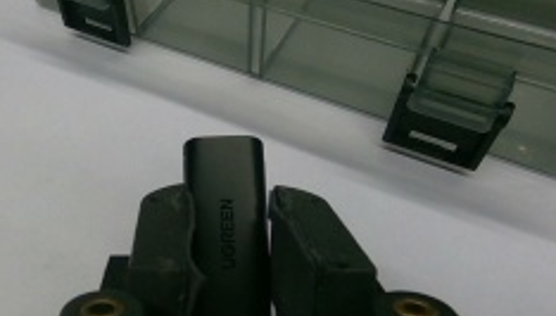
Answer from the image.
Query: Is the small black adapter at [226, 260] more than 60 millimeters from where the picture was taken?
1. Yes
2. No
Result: 1
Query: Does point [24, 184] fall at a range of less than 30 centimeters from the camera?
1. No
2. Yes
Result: 2
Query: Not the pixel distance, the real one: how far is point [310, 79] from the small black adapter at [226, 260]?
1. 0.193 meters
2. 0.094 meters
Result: 2
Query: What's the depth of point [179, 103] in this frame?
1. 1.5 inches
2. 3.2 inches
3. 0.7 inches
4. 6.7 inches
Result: 4
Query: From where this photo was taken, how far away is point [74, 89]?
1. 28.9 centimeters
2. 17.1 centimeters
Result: 2
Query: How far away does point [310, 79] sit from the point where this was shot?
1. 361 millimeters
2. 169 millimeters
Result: 2
